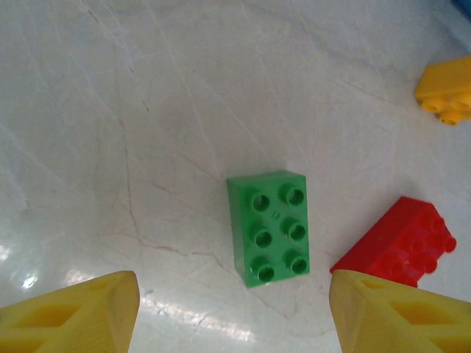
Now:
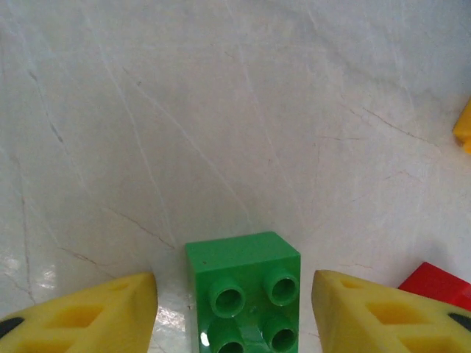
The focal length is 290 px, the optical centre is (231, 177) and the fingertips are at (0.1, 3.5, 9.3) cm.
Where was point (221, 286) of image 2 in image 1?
[255, 194]
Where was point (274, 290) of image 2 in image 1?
[289, 198]
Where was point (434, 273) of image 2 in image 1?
[410, 203]
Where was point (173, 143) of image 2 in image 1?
[216, 110]
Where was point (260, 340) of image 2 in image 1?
[282, 236]
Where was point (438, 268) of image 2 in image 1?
[414, 199]
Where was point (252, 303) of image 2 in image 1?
[276, 208]
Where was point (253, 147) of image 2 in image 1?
[269, 111]
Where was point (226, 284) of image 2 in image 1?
[259, 193]
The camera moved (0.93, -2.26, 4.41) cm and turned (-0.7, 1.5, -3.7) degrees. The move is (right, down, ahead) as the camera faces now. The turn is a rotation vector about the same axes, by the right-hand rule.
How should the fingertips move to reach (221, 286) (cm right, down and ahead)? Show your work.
Match in image 1: (255, 194)
Lens distortion: small
Without the rotation = (255, 194) rotated by (0.7, -1.5, 3.7) degrees = (246, 192)
Parallax in y = 192 - 286 = -94 px
Pixels from centre = 192 - 177 = 15 px
Depth = (focal length × move down - pixels from centre × move ahead) / parallax = (290 × (-2.26) - 15 × 4.41) / (-94) = (-655.4 - 66.15) / (-94) = -721.55 / (-94) = 7.7 cm
Right of the camera = (x - centre x) × depth / focal length = (221 - 231) × 7.7 / 290 = -0.3 cm
Down from the camera = (y - centre y) × depth / focal length = (286 - 177) × 7.7 / 290 = 2.9 cm
Offset = (right, down, depth) - fingertips = (-0.3, 2.9, 7.7) - (0.1, 3.5, 9.3) = (-0.4, -0.6, -1.6) cm
Between the fingers? maybe
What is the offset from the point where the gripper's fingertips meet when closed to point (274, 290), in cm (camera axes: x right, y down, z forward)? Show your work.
Match in image 1: (289, 198)
Lens distortion: small
Without the rotation = (289, 198) rotated by (0.7, -1.5, 3.7) degrees = (280, 198)
Parallax in y = 198 - 290 = -92 px
Pixels from centre = 198 - 177 = 21 px
Depth = (focal length × move down - pixels from centre × move ahead) / parallax = (290 × (-2.26) - 21 × 4.41) / (-92) = (-655.4 - 92.61) / (-92) = -748.01 / (-92) = 8.1 cm
Right of the camera = (x - centre x) × depth / focal length = (274 - 231) × 8.1 / 290 = 1.2 cm
Down from the camera = (y - centre y) × depth / focal length = (290 - 177) × 8.1 / 290 = 3.2 cm
Offset = (right, down, depth) - fingertips = (1.2, 3.2, 8.1) - (0.1, 3.5, 9.3) = (1.1, -0.3, -1.2) cm
Between the fingers? yes
